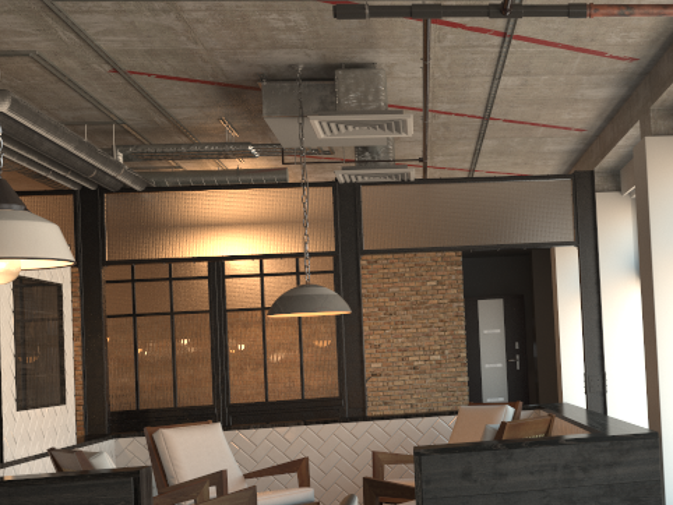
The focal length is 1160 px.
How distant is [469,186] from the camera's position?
9781mm

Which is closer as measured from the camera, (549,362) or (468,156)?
(468,156)

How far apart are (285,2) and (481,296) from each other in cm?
1119

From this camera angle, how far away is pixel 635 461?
5.39 metres

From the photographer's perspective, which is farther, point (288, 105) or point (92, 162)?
point (92, 162)

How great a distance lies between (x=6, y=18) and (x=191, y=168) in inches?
188

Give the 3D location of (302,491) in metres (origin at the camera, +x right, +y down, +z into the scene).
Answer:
(-0.19, 1.56, 7.81)

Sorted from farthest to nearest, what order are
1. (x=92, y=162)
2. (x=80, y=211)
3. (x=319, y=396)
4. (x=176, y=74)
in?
(x=319, y=396), (x=80, y=211), (x=92, y=162), (x=176, y=74)

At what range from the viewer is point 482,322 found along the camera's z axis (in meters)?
16.9

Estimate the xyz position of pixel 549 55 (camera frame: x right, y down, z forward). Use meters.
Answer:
(1.32, -1.24, 7.24)

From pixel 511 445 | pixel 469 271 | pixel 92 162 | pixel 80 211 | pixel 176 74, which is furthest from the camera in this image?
pixel 469 271

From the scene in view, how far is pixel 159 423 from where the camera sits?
1084cm

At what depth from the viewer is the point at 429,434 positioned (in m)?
8.87

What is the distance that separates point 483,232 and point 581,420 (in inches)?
129

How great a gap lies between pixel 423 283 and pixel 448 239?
188 inches

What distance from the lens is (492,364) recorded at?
16.8 meters

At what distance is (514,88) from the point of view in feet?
26.8

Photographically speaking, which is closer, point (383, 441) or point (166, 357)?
point (383, 441)

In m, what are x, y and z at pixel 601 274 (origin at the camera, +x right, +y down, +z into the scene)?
(2.38, 0.19, 10.40)

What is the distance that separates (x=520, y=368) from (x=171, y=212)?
8.15m

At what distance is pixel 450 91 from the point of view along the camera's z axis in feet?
27.0

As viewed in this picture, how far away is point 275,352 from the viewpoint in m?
10.8

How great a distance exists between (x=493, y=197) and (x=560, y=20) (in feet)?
11.1
